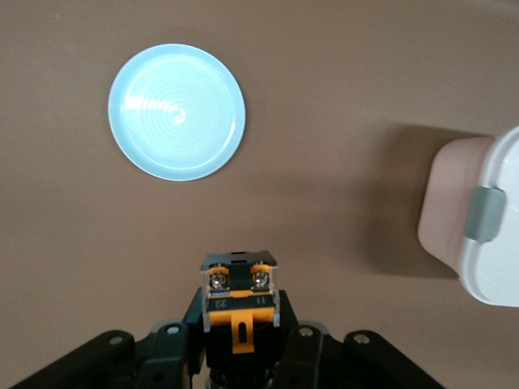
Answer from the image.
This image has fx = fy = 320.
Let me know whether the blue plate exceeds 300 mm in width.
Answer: no
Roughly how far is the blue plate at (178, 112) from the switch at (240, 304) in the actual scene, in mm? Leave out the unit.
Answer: 387
